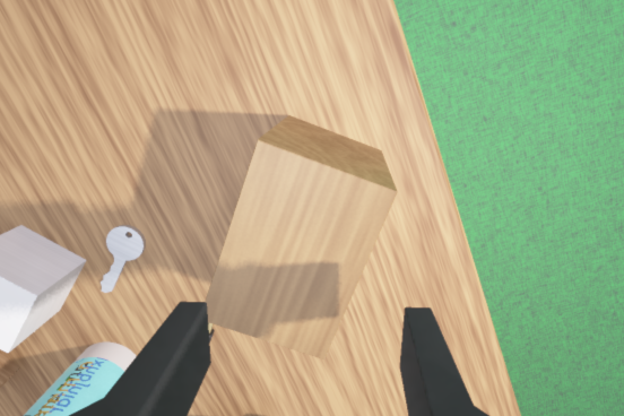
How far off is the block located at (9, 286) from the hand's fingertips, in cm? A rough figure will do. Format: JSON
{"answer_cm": 18}

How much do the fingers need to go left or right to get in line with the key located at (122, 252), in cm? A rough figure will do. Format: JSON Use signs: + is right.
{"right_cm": -12}

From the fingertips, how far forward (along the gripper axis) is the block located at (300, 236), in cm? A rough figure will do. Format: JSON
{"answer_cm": 4}

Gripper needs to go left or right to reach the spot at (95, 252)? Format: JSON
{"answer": "left"}

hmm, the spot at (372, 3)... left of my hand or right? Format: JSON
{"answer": "right"}

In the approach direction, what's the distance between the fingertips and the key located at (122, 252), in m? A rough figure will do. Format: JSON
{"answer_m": 0.12}

